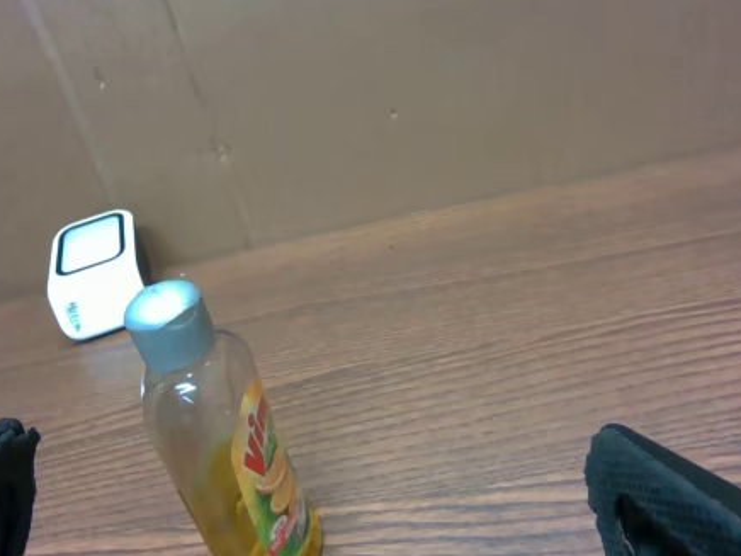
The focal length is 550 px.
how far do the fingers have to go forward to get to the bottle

9.8 centimetres

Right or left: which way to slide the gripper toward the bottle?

Left

